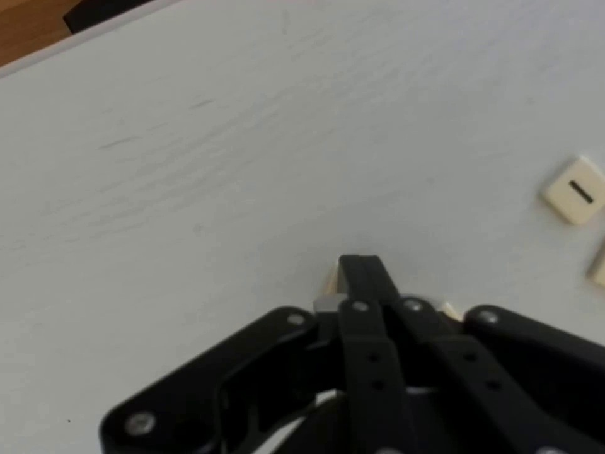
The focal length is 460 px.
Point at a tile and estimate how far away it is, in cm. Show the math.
Location: (580, 191)
Edges: (561, 174), (597, 210)
Apparent span = sqrt((597 - 561)**2 + (210 - 174)**2) = 51 px
Actual span ~ 1.8 cm
Distance = focal length * actual span / apparent span = 460 * 1.8 / 51 = 16.2 cm
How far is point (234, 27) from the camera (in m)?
0.166
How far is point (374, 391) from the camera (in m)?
0.087
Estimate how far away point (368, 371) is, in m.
0.093
